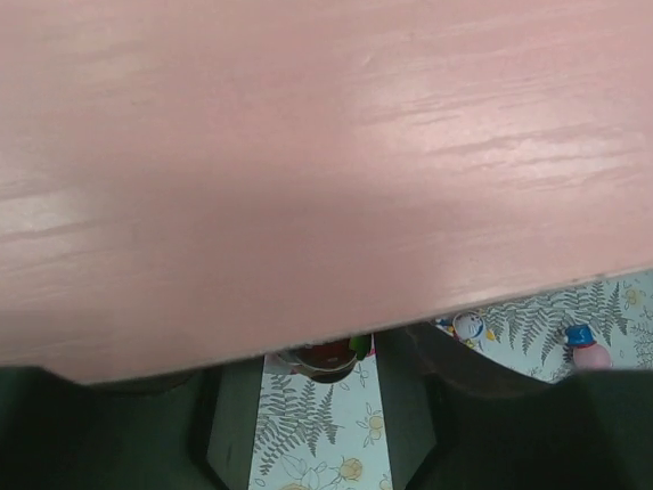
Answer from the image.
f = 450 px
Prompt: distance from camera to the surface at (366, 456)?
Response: 384 mm.

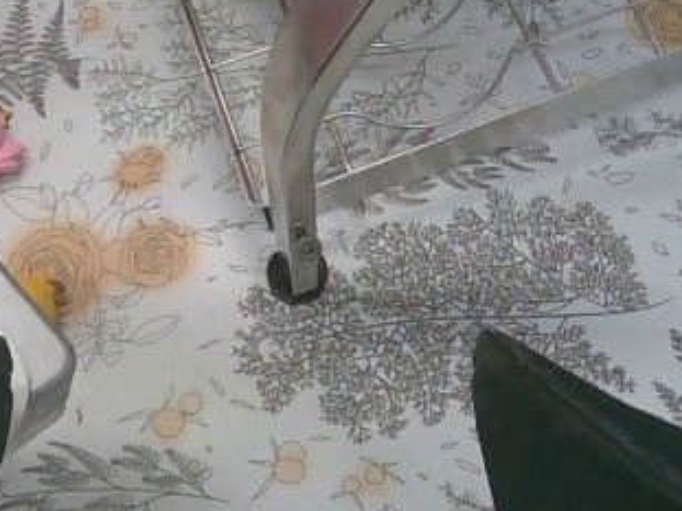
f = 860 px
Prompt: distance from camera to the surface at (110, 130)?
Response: 357 mm.

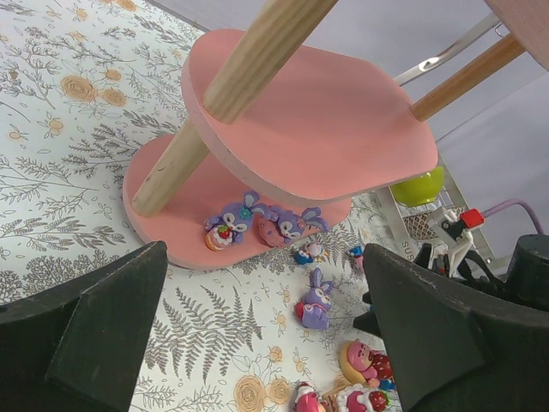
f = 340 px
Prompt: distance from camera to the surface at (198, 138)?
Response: 255 mm.

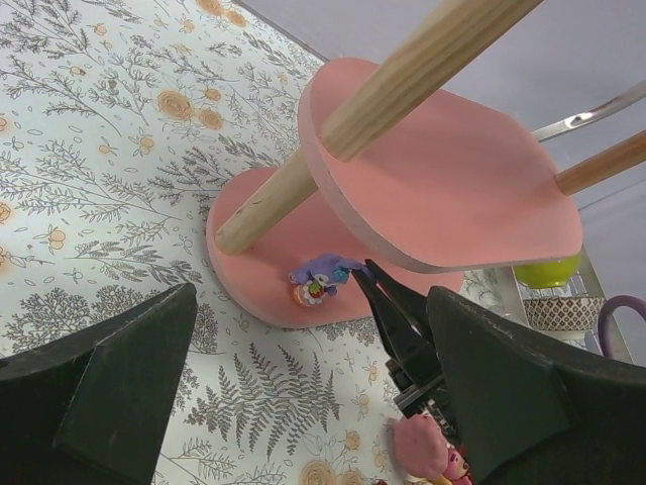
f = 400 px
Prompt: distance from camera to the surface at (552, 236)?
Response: 392 mm.

